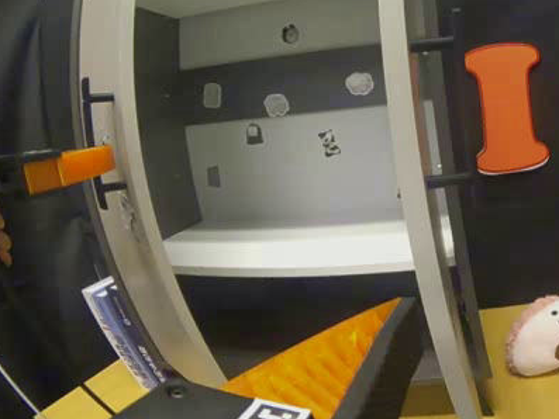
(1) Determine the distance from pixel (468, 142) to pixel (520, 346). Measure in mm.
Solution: 519
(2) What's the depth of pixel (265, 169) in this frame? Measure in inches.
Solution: 36.6
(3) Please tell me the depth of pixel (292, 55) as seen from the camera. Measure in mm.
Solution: 844
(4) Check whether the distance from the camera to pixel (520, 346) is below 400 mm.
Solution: No
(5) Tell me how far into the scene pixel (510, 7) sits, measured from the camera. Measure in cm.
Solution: 80.8
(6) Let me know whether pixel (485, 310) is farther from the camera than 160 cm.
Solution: No
